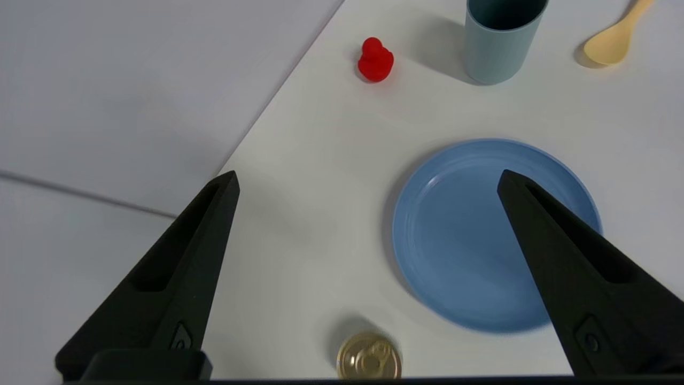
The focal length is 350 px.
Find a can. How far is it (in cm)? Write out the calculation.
Position in the image: (369, 360)
Opposite edges: (337, 355), (398, 355)
Size in pixels = 398 − 337 = 61 px
Actual size ≈ 6.3 cm
Distance = focal length × actual size ÷ size in pixels = 350 × 6.3 ÷ 61 = 36.1 cm
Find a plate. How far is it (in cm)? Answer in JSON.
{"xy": [461, 262], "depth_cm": 37.3}
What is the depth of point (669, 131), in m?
0.349
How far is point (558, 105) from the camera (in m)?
0.386
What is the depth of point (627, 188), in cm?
34.8
